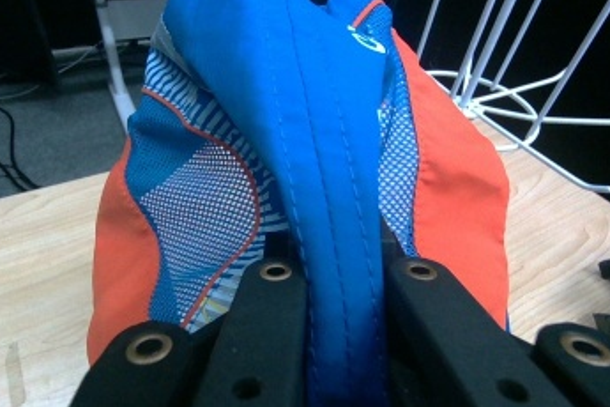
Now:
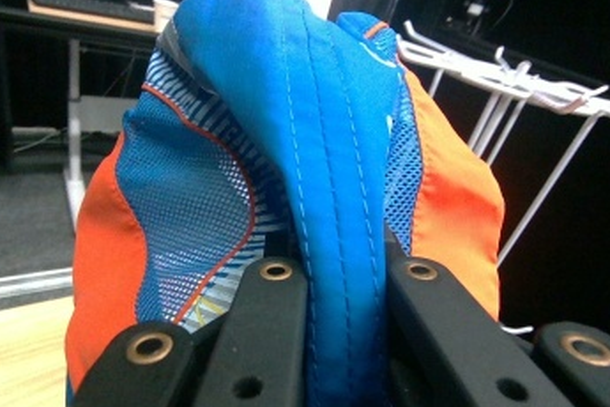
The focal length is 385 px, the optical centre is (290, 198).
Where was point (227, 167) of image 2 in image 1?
moved
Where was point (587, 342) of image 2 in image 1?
on the gripper
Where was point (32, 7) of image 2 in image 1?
out of view
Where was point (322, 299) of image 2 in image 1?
moved
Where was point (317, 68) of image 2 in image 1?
moved
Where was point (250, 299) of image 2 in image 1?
on the gripper
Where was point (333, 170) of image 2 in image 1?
moved
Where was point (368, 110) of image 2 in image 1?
moved
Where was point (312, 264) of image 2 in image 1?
moved
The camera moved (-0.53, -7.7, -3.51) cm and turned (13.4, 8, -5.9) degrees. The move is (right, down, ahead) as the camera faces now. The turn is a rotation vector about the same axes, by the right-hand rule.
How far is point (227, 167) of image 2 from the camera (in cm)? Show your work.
Same point in image 1: it moved, so can't triangulate
Depth by eye: about 10.6 cm
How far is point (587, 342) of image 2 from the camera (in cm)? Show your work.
Same point in image 1: it moves with the camera, so can't triangulate
Depth by eye: about 5.8 cm
